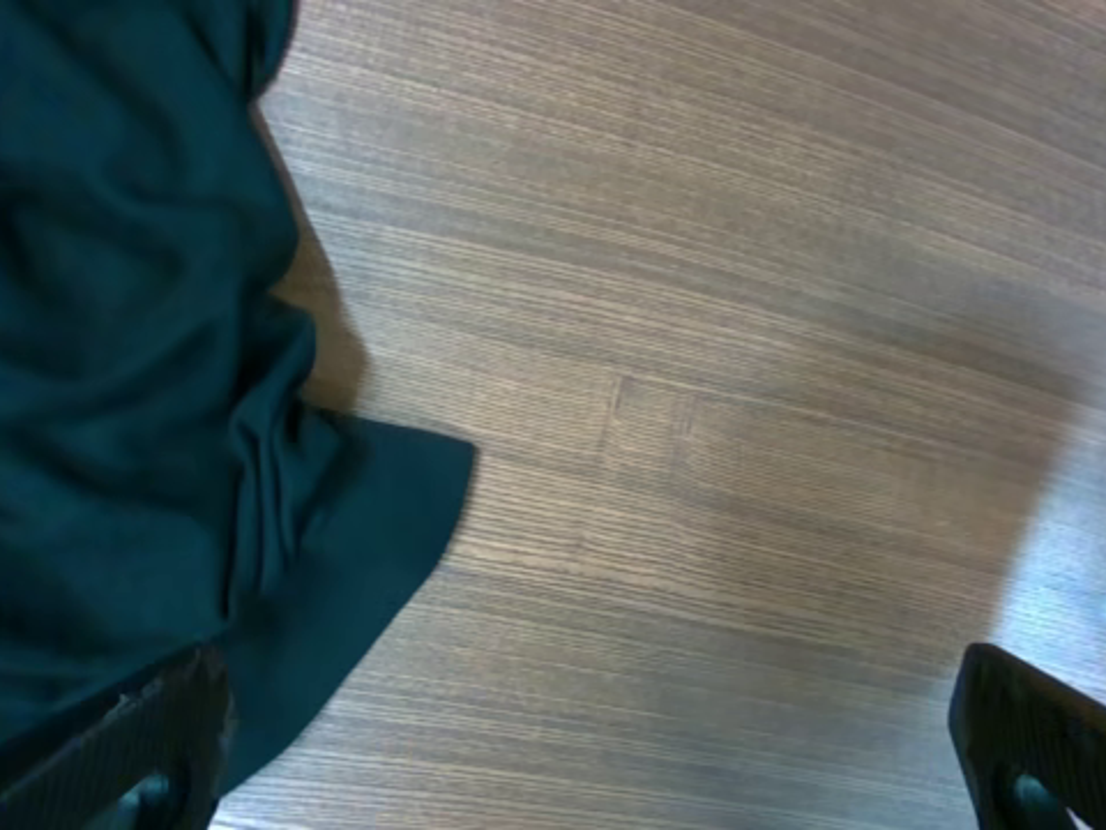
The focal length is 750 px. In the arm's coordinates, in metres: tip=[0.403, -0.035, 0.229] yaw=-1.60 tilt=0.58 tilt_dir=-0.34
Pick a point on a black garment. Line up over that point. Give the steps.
Black garment: pixel (123, 508)
Where the gripper would land: (486, 539)
Offset right in the image ≈ -0.125 m
Offset up in the image ≈ 0.014 m
Image right, in the arm's axes = (cos(yaw), sin(yaw)) = (cos(-1.60), sin(-1.60)) = (-0.029, -1.000)
Image up, in the arm's axes = (-sin(yaw), cos(yaw)) = (1.000, -0.029)
Move = offset right × image right + offset up × image up = -0.125 × (-0.029, -1.000) + 0.014 × (1.000, -0.029) = (0.018, 0.125) m
Target = tip + move = (0.403, -0.035) + (0.018, 0.125) = (0.421, 0.090) m
Distance to move = √(0.018² + 0.125²) = 0.126 m
Lined up before moving (within 0.02 m)? 0.126 ≥ 0.02, so no
